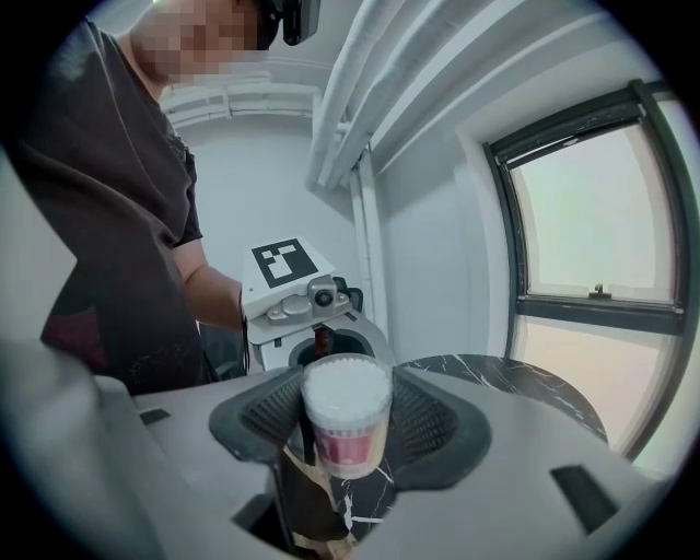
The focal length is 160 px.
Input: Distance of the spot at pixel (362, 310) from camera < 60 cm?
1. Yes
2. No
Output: 2
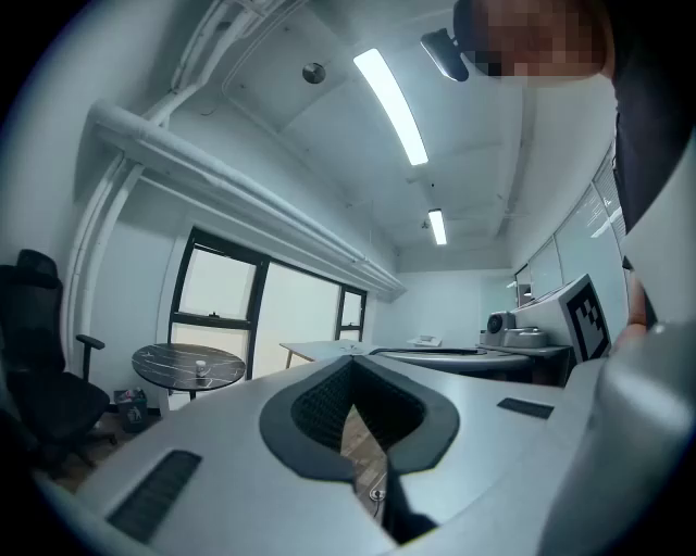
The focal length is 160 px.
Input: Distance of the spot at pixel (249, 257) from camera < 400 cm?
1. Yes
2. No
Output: 1
